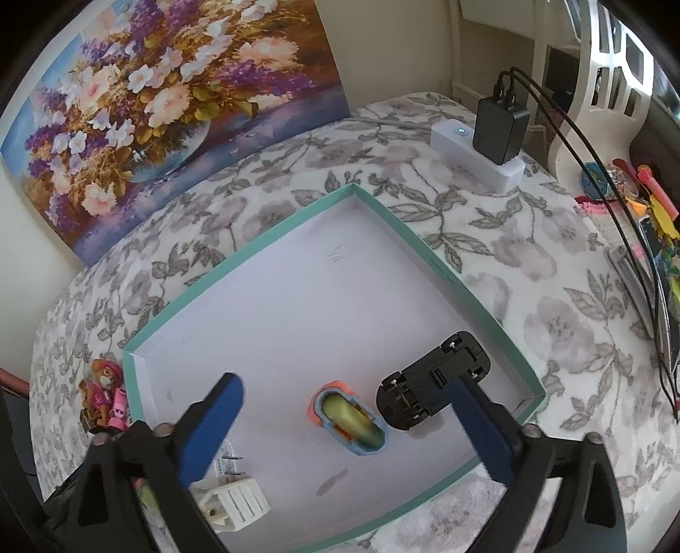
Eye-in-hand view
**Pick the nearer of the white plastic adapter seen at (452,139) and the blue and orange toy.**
blue and orange toy

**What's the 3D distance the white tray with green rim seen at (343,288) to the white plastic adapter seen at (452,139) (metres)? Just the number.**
0.215

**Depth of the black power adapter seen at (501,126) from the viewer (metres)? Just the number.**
0.172

